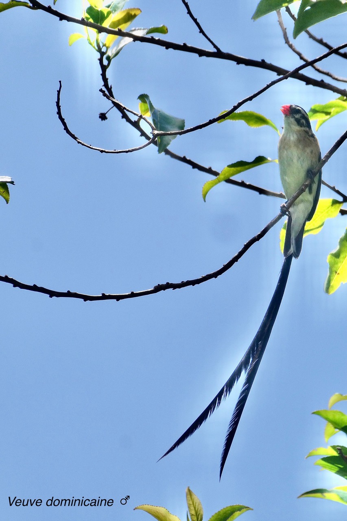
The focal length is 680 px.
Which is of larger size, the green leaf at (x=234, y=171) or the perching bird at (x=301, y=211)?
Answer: The perching bird
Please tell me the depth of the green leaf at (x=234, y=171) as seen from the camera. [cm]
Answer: Around 49.3 cm
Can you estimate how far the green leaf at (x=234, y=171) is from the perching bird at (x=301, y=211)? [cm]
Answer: Around 13.2 cm
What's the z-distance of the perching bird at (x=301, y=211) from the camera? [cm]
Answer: Around 60.4 cm
